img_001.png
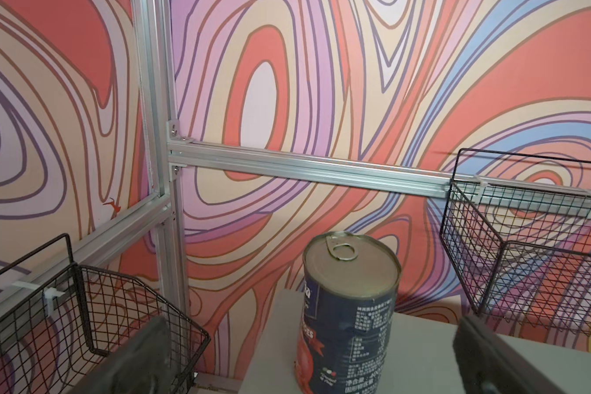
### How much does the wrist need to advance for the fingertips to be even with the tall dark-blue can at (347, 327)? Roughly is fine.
3in from the fingertips.

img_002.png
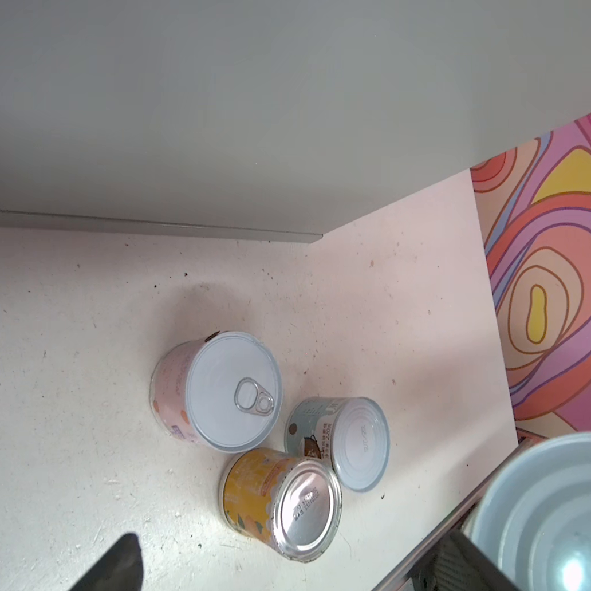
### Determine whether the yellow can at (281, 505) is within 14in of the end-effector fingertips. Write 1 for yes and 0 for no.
1

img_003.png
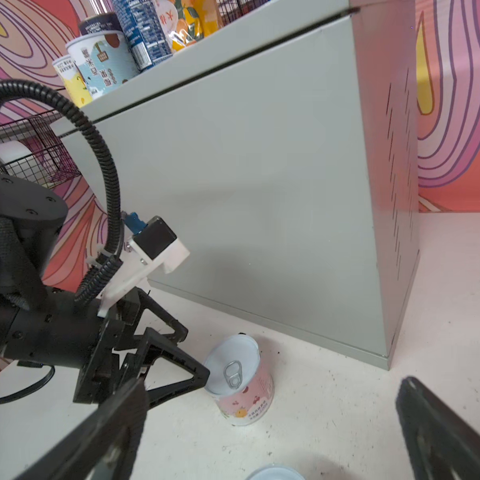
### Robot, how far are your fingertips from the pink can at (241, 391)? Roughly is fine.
9in, roughly.

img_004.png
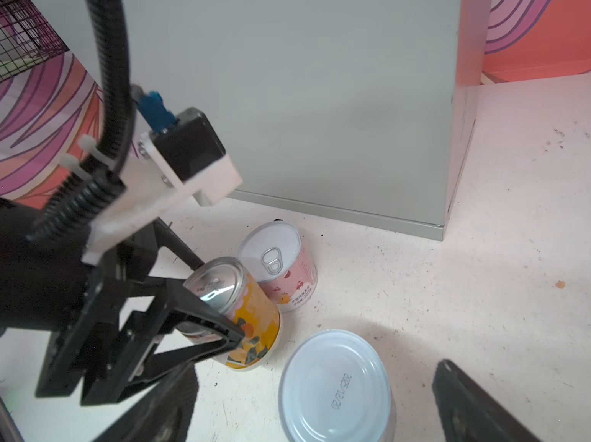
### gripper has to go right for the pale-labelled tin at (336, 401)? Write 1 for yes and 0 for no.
1

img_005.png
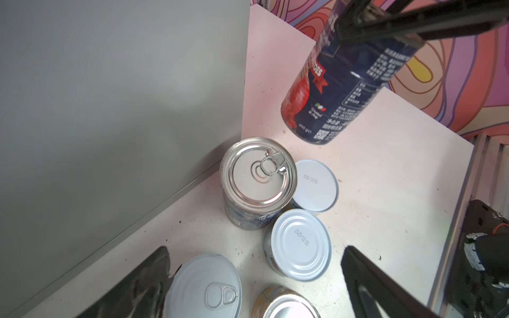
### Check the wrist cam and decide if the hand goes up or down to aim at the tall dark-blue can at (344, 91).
Go up.

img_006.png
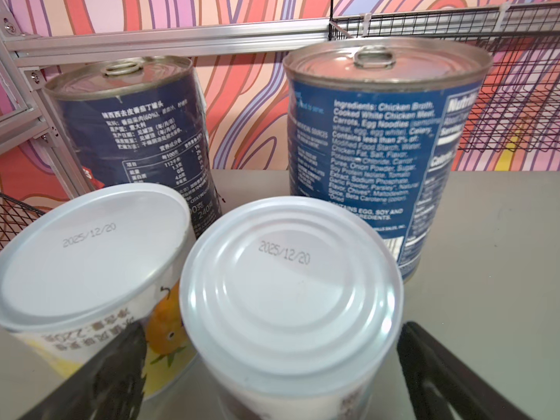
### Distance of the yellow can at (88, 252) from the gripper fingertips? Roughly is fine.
It measures 3in.

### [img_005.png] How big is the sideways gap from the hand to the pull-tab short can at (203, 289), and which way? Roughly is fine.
2in to the left to line up with the pull-tab short can at (203, 289).

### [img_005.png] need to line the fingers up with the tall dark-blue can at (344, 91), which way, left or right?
Right!

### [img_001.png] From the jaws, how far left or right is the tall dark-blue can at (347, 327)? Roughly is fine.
Roughly 1in to the right for the tall dark-blue can at (347, 327).

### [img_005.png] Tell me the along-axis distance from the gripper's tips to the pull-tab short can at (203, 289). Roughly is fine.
Around 2in to go.

